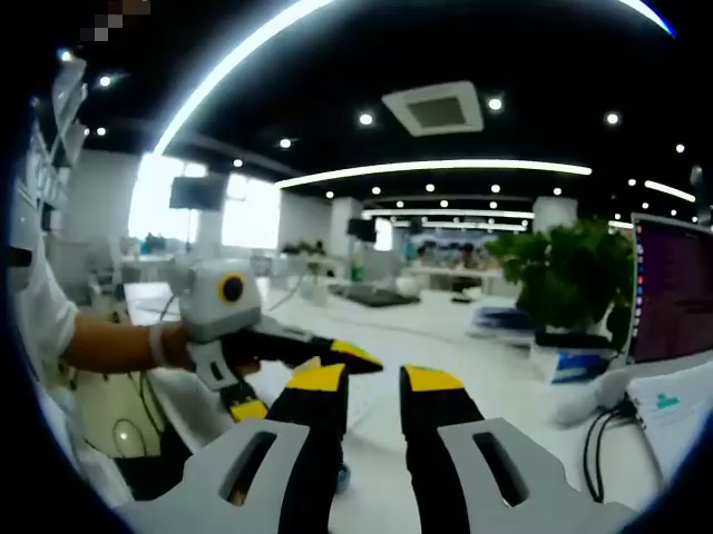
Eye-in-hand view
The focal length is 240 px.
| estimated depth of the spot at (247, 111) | 2.581 metres |
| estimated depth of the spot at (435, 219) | 5.513 metres |
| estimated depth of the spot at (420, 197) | 5.592 metres |
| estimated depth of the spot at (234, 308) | 0.170 metres |
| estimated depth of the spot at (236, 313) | 0.172 metres |
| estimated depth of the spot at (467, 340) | 0.465 metres |
